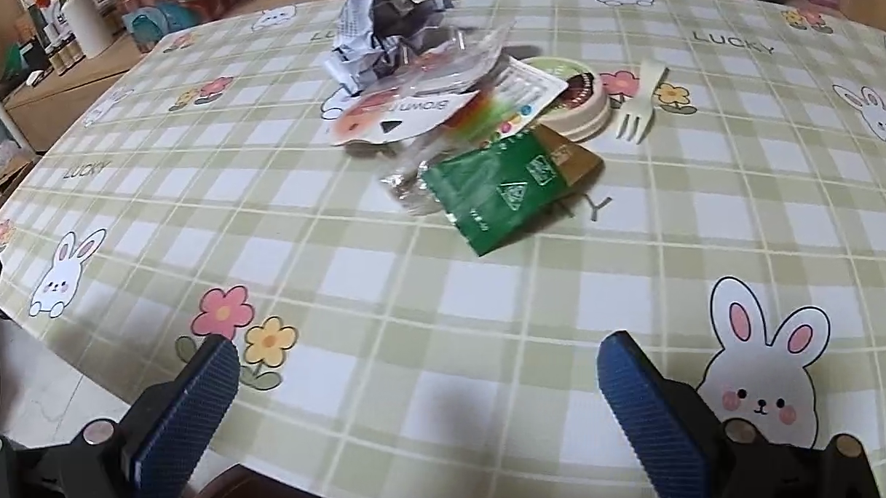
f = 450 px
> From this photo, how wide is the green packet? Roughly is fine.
Around 6 centimeters across.
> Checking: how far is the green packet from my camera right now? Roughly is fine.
I'd estimate 22 centimeters.
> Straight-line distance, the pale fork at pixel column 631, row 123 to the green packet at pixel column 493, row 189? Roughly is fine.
It comes to 12 centimeters.
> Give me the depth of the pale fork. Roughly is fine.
Close to 27 centimeters.
